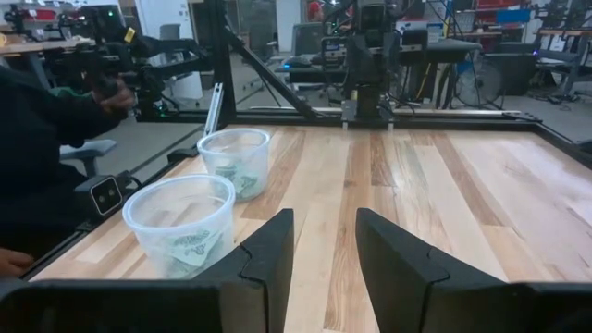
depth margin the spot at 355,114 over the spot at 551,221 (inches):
14
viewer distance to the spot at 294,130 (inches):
29
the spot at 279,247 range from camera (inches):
3
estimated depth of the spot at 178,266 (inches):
11
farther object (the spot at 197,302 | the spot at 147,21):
spot at 147,21
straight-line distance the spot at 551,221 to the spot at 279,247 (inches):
18
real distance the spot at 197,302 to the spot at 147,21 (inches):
166
